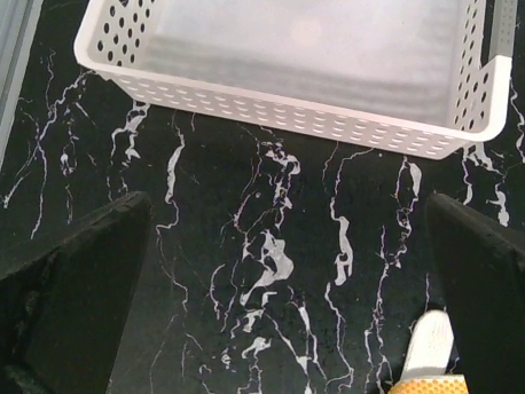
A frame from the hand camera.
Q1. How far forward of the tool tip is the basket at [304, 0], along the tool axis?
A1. 28.4 cm

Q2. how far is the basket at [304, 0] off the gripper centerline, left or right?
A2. right: 1.2 cm

